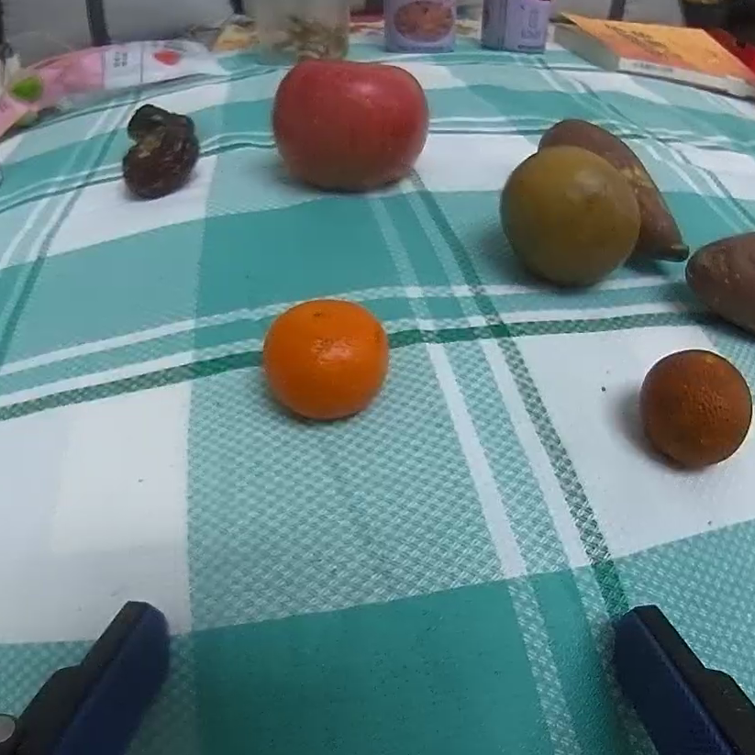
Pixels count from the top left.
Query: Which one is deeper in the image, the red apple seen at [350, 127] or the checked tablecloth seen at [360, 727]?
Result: the red apple
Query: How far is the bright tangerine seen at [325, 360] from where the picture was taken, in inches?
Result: 5.3 inches
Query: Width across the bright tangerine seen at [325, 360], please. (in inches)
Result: 1.3 inches
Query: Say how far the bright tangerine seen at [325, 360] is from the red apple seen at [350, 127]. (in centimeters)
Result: 12.1 centimeters
